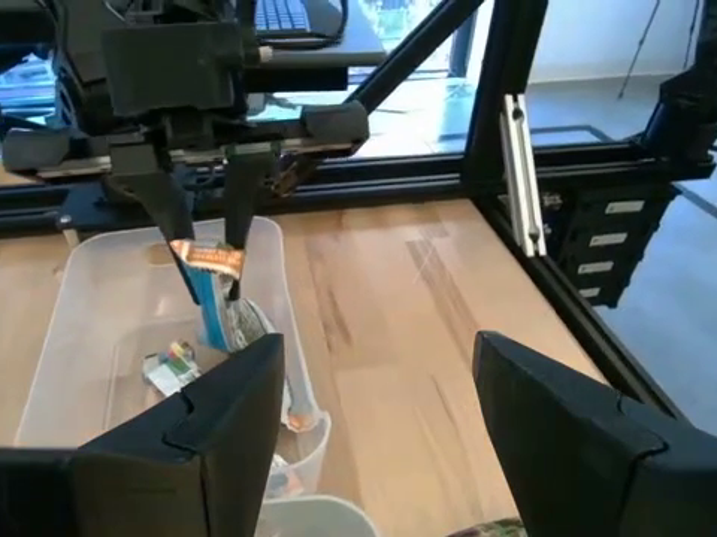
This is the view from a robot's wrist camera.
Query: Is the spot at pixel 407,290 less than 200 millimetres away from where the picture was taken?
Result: no
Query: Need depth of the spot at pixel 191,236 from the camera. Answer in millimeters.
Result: ~258 millimetres
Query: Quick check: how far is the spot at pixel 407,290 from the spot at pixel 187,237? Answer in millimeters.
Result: ~211 millimetres
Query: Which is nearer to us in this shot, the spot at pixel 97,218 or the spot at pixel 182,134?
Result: the spot at pixel 182,134
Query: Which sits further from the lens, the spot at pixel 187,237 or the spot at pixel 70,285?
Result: the spot at pixel 70,285
